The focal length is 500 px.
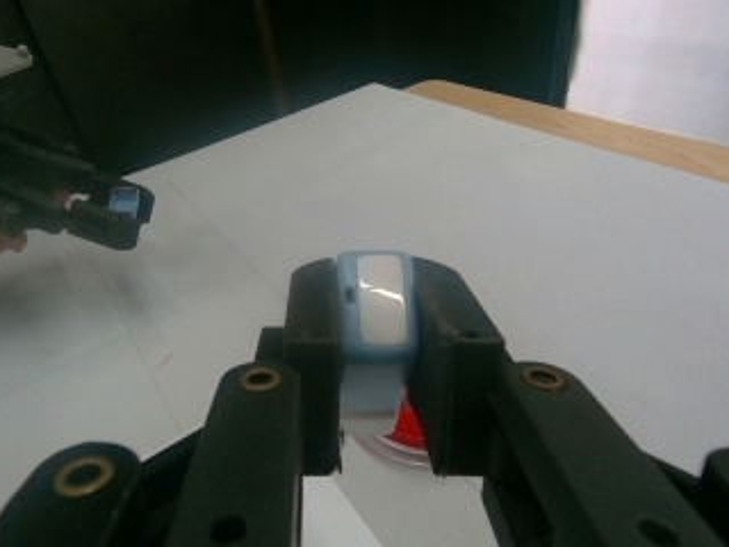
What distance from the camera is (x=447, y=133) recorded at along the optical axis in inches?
19.05

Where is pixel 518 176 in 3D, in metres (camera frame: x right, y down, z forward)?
(0.122, -0.077, 0.405)

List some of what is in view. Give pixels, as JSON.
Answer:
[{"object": "dish", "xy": [404, 431]}]

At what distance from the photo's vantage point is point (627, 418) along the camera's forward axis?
228 millimetres

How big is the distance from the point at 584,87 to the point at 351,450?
1.686 m

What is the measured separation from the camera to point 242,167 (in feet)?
1.560

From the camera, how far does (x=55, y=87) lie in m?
0.965

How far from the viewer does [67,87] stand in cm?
97.1

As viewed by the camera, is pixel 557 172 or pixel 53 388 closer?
pixel 53 388

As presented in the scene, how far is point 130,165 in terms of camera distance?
43.74 inches

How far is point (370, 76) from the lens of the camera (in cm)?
129.2

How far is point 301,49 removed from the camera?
116.8 cm

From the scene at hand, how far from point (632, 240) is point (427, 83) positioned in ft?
1.330

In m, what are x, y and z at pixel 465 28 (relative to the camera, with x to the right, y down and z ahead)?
(0.271, -0.662, 1.353)

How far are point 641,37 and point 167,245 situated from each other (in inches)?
60.57

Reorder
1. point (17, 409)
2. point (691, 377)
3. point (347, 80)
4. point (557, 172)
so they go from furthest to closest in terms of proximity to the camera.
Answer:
point (347, 80) > point (557, 172) > point (17, 409) > point (691, 377)

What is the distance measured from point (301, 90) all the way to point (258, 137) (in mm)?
759

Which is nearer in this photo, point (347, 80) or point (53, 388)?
point (53, 388)
